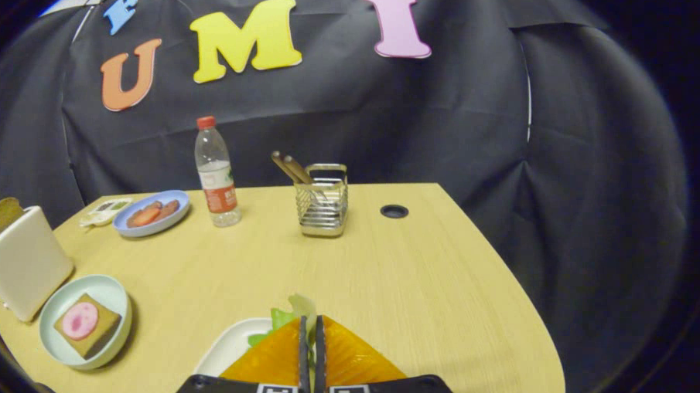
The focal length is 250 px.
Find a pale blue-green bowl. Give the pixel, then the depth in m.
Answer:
(117, 298), 0.199 m

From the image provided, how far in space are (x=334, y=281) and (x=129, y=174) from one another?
0.925 meters

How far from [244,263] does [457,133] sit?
69.2cm

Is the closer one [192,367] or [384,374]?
[384,374]

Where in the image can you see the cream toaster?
(25,262)

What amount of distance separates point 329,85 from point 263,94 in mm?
194

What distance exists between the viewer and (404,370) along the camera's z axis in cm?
16.8

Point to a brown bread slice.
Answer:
(5, 215)

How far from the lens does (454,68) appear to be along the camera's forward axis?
1.978 feet

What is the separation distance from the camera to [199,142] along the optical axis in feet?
1.210

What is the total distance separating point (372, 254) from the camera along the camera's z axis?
1.149 ft

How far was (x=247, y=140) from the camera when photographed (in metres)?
0.690

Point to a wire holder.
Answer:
(322, 200)

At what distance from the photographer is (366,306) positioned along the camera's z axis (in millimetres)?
254

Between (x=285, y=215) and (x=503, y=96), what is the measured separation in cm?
74.8

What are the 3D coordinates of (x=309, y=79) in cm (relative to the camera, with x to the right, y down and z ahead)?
(-10.4, -38.7, 63.0)

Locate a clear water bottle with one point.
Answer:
[216,171]

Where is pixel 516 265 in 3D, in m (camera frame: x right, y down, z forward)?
(0.582, 0.254, 0.677)

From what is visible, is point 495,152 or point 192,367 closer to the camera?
point 192,367

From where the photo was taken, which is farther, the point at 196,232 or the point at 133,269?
the point at 196,232

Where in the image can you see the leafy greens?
(299, 306)

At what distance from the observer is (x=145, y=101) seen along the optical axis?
0.583 m

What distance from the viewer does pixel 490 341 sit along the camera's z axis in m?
0.183
